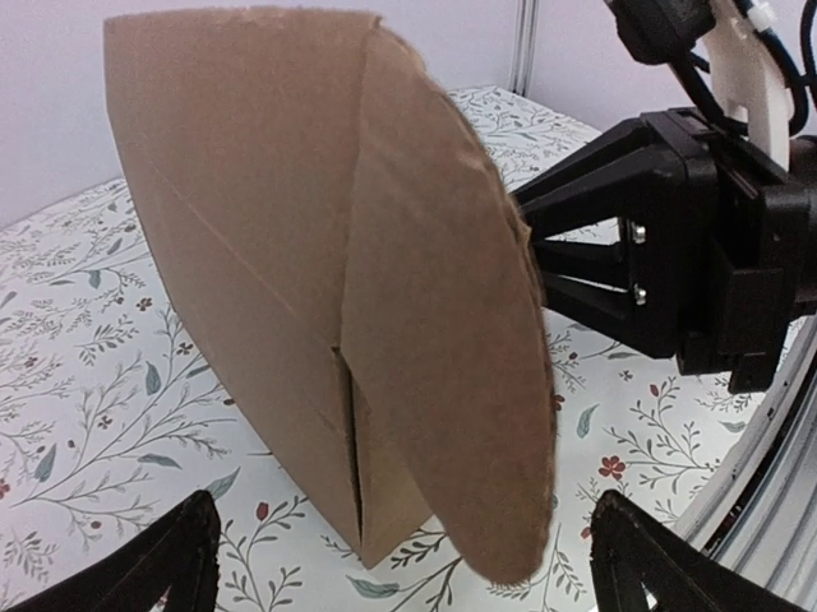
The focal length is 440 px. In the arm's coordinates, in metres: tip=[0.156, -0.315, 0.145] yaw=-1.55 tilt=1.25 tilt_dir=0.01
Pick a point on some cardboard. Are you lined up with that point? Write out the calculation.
Cardboard: pixel (336, 232)
Going straight down, the gripper lands at: (395, 599)
Gap right in the picture ≈ -0.013 m
Gap up in the picture ≈ 0.026 m
Picture right, in the arm's axes = (cos(yaw), sin(yaw)) = (cos(-1.55), sin(-1.55)) = (0.021, -1.000)
Picture up, in the arm's axes = (-sin(yaw), cos(yaw)) = (1.000, 0.021)
Move = gap right * picture right + gap up * picture up = -0.013 * (0.021, -1.000) + 0.026 * (1.000, 0.021) = (0.026, 0.014) m
Goal = tip + move = (0.156, -0.315) + (0.026, 0.014) = (0.182, -0.301) m
Distance to move = sqrt(0.026^2 + 0.014^2) = 0.030 m
Lined up (within 0.02 m)? 0.030 >= 0.02, so no
